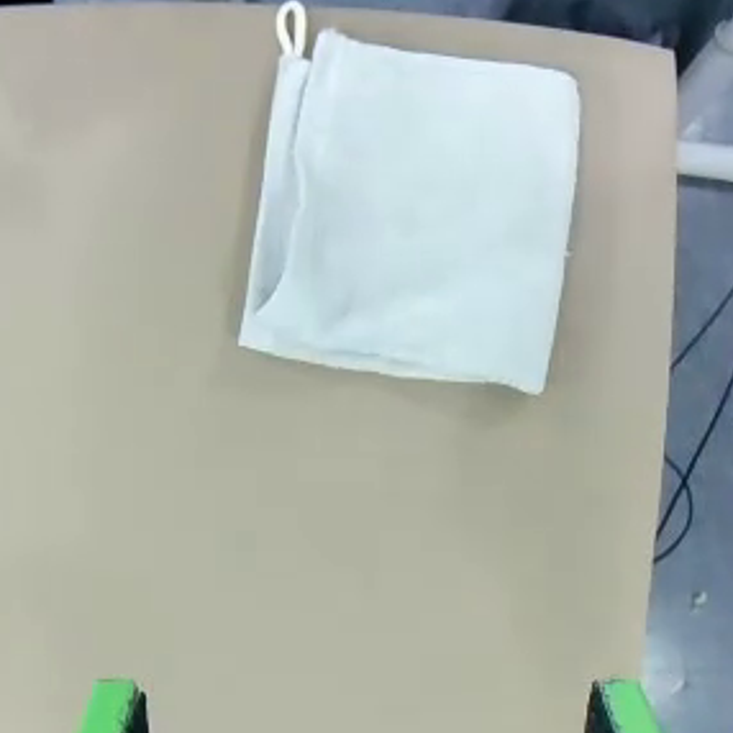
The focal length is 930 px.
Tell me the width of the towel at pixel column 421, row 172 in the real world. Give it in m. Leave out the unit.
0.172

